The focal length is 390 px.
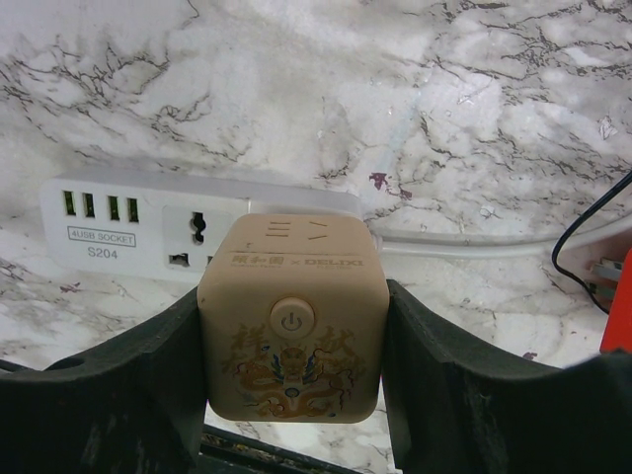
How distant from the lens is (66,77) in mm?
193

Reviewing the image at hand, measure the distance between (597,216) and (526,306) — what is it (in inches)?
2.50

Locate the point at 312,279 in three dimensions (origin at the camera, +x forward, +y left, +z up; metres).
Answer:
(0.110, 0.002, -0.011)

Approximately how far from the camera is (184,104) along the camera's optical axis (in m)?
0.196

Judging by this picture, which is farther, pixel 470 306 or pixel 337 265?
pixel 470 306

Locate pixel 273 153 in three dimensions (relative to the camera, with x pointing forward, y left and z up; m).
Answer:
(0.204, 0.024, 0.045)

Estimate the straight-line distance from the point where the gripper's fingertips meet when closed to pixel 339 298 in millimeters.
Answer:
41

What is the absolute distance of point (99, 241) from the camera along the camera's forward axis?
0.193 m

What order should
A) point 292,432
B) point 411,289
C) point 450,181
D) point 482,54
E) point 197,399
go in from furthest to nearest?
point 292,432 → point 411,289 → point 450,181 → point 482,54 → point 197,399

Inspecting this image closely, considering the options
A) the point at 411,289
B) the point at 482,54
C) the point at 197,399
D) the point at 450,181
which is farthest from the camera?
the point at 411,289

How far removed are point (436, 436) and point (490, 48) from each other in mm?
178

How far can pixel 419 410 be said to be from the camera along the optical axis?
0.083m

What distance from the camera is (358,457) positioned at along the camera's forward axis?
285mm

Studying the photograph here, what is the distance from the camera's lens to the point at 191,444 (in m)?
0.100

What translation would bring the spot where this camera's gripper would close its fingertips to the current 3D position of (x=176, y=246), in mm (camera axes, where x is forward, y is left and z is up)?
(43, 65, 16)

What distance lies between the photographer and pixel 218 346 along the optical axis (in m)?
0.112

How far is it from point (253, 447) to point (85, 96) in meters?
0.257

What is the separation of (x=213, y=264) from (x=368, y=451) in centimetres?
23.2

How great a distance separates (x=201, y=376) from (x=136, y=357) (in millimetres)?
40

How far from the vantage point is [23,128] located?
204 millimetres

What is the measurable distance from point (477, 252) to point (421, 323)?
13.9 centimetres

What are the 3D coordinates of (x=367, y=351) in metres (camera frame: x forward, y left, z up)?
(0.115, -0.015, -0.033)

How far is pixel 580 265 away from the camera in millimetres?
220

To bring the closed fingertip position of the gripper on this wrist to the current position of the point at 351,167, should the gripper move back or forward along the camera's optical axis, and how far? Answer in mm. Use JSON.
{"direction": "forward", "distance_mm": 56}

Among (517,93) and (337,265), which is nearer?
(337,265)

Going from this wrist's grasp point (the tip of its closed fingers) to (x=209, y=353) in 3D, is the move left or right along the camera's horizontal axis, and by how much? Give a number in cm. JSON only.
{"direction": "left", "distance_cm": 2.6}

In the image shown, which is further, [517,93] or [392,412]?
[517,93]
